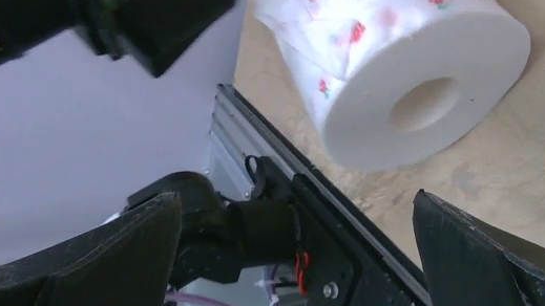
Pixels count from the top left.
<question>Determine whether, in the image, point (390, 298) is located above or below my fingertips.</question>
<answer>Point (390, 298) appears below the fingertips in the image.</answer>
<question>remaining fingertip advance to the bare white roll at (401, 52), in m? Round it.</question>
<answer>The bare white roll at (401, 52) is 0.06 metres ahead.</answer>
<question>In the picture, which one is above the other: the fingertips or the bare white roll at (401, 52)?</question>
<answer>In the picture, the bare white roll at (401, 52) is above the fingertips.</answer>
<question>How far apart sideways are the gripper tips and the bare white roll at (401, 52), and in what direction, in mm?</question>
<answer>Something like 44 millimetres to the right.</answer>
